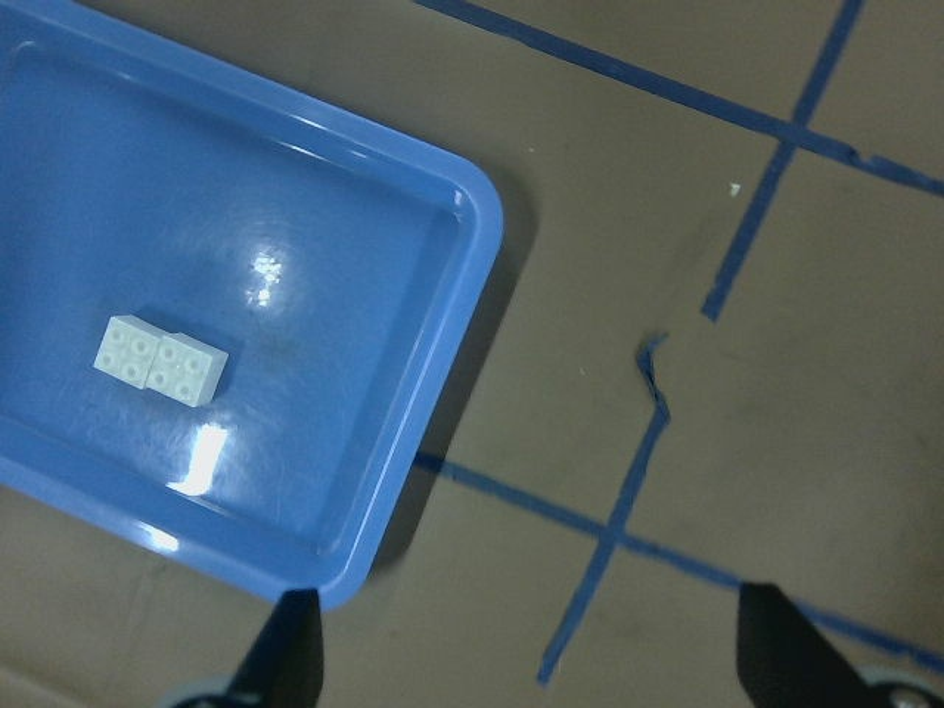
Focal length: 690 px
Question: Ignoring left-right and up-down, how far ahead of the fingers along the tool axis is the tray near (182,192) in cm? Roughly is fine.
Answer: around 25 cm

Question: The gripper should point straight at the tray. How far must it move in each in-plane direction in cm? Roughly is fine.
Answer: left 18 cm; up 12 cm

